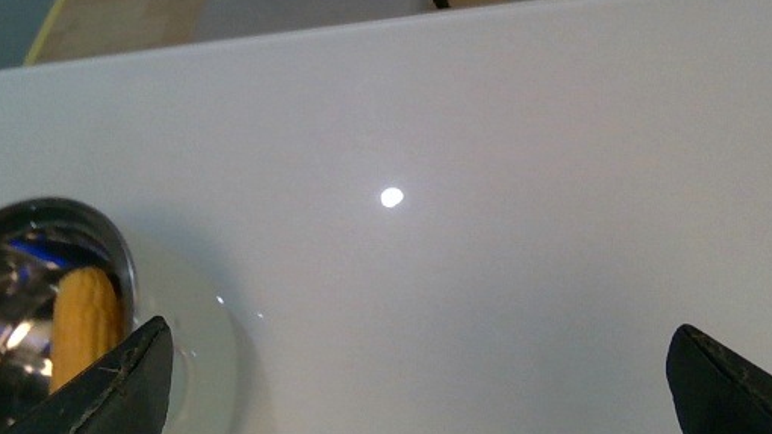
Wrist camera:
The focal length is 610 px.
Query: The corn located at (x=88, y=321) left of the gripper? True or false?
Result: true
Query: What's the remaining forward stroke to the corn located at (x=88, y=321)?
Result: 24.0 centimeters
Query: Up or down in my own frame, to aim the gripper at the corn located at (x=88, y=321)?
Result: down
